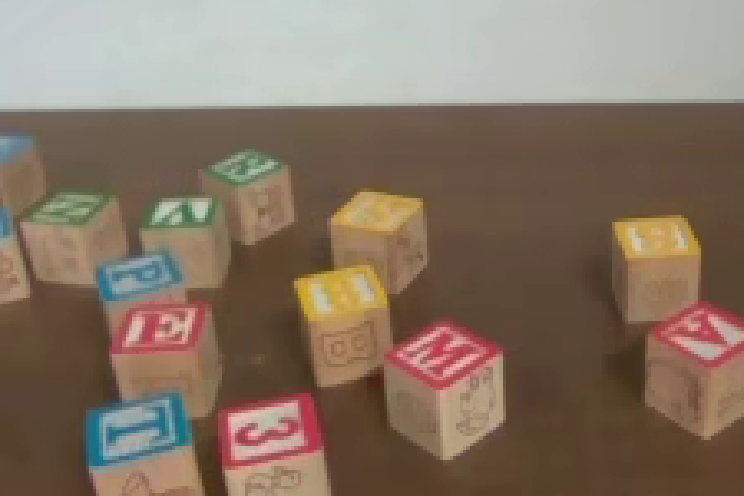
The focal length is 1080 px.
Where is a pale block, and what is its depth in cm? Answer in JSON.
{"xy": [702, 345], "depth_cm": 36.5}
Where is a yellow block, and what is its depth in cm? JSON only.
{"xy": [342, 295], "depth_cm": 39.8}
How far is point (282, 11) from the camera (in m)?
0.606
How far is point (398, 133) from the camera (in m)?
0.597
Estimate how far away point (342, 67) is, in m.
0.623
